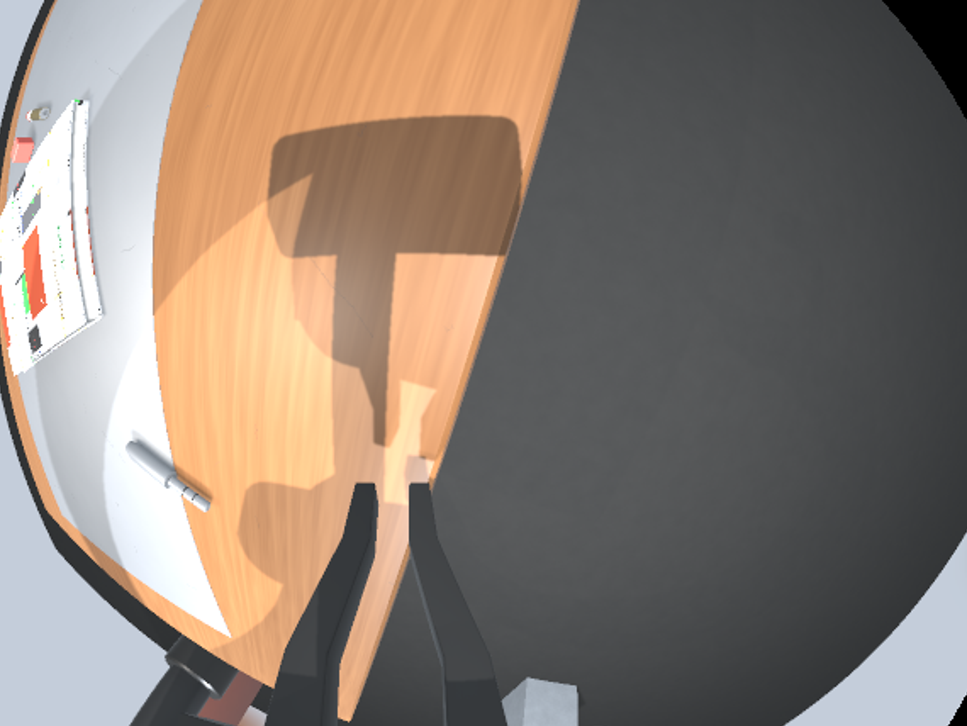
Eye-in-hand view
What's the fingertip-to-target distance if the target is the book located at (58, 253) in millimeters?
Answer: 243
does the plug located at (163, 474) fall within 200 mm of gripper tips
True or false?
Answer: true
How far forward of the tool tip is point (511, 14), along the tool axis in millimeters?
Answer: 64
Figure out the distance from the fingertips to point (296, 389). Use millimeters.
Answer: 56
